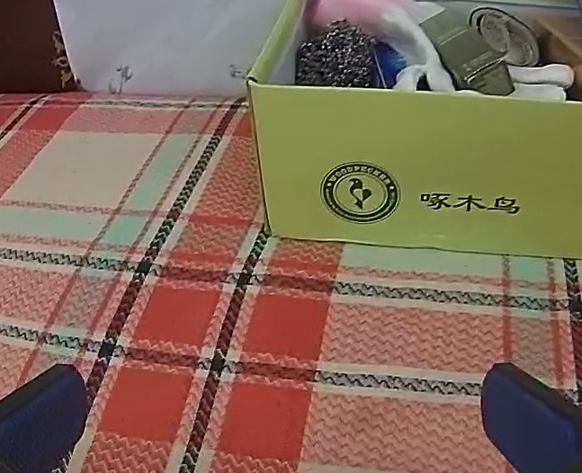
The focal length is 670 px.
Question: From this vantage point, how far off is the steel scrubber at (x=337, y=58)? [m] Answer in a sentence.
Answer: The steel scrubber at (x=337, y=58) appears at a camera distance of 0.324 metres.

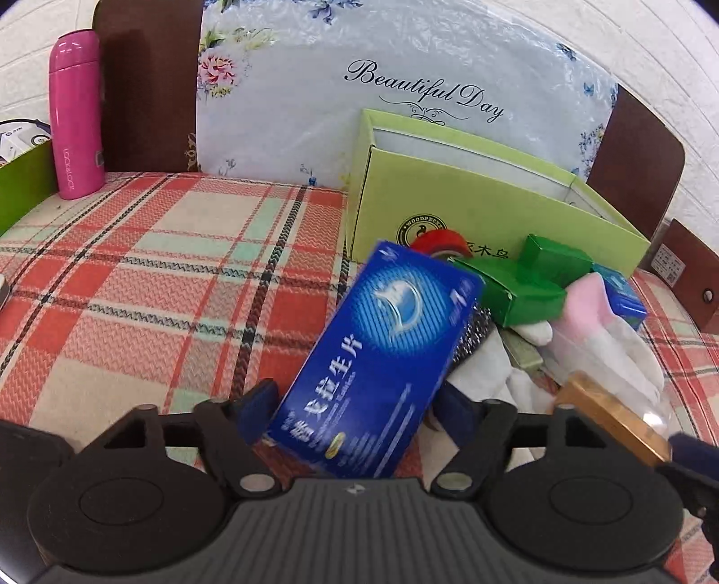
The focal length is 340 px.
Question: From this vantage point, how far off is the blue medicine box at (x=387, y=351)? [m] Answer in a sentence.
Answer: The blue medicine box at (x=387, y=351) appears at a camera distance of 0.139 metres.

